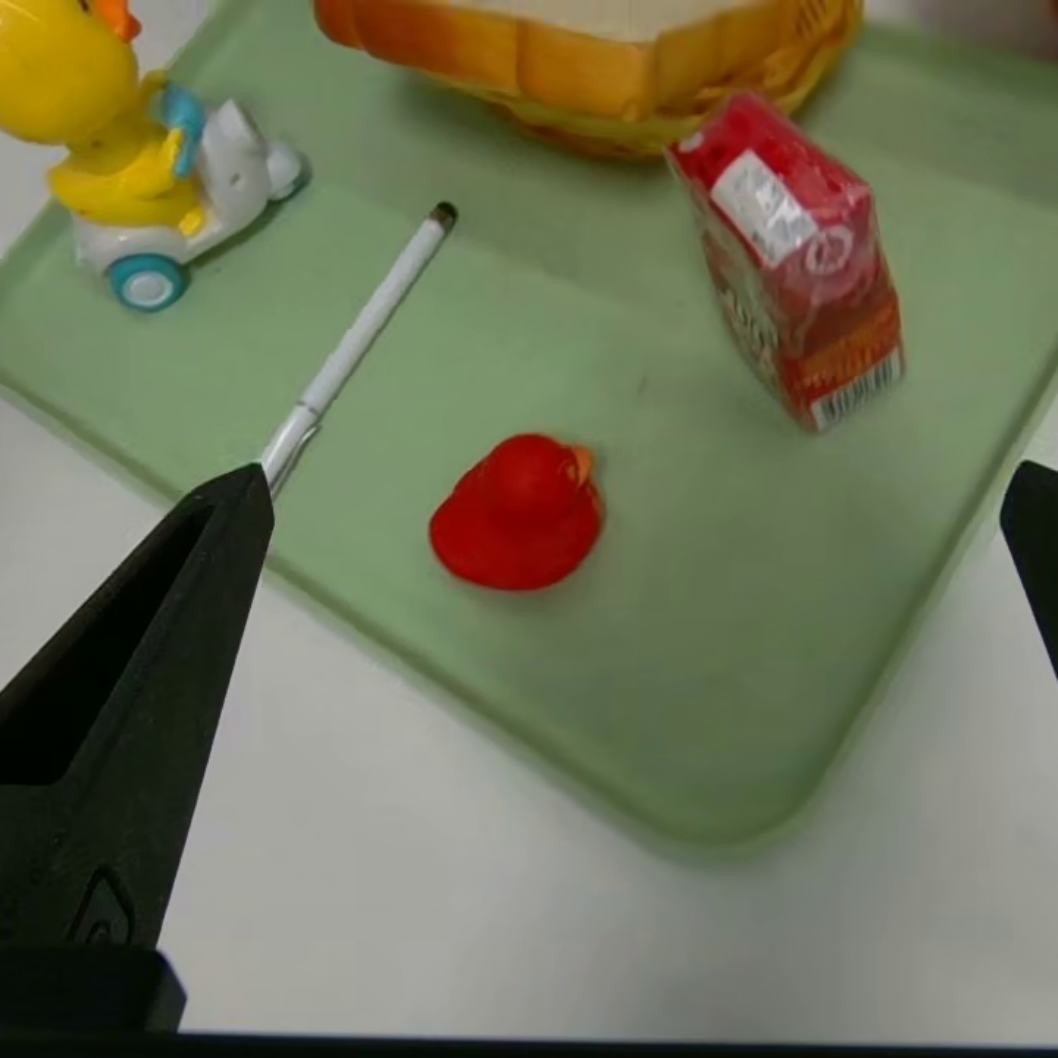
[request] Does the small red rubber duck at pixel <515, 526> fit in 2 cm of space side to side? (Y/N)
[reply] N
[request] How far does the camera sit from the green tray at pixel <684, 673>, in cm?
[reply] It's 26.6 cm away.
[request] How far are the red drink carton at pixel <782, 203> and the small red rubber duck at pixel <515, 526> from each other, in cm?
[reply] Roughly 10.9 cm in a straight line.
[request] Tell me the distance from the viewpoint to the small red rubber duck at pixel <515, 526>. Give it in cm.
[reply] It's roughly 26.4 cm from the lens.
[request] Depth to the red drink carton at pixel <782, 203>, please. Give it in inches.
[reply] Approximately 8.1 in.
